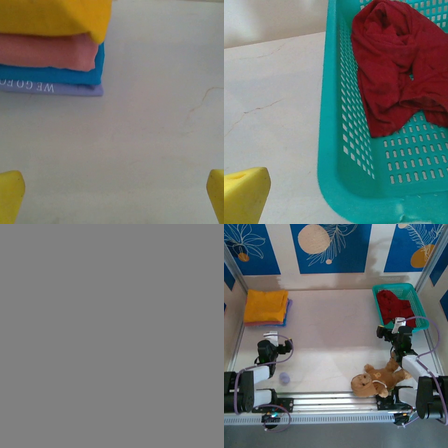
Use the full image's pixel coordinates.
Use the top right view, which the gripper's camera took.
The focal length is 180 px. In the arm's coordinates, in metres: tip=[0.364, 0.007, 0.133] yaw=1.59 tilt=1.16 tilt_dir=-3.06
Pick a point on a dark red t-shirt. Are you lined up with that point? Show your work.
Dark red t-shirt: pixel (419, 79)
Going straight down, the gripper lands at: (377, 217)
Error right in the image ~ 0.069 m
Error up in the image ~ 0.160 m
Image right, in the arm's axes = (cos(yaw), sin(yaw)) = (cos(1.59), sin(1.59)) = (-0.019, 1.000)
Image up, in the arm's axes = (-sin(yaw), cos(yaw)) = (-1.000, -0.019)
Move = error right * image right + error up * image up = 0.069 * (-0.019, 1.000) + 0.160 * (-1.000, -0.019) = (-0.161, 0.066) m
New position = tip + move = (0.364, 0.007) + (-0.161, 0.066) = (0.203, 0.073) m
Length of the move = sqrt((-0.161)**2 + 0.066**2) = 0.174 m
Lined up (within 0.02 m)? 0.174 >= 0.02, so no
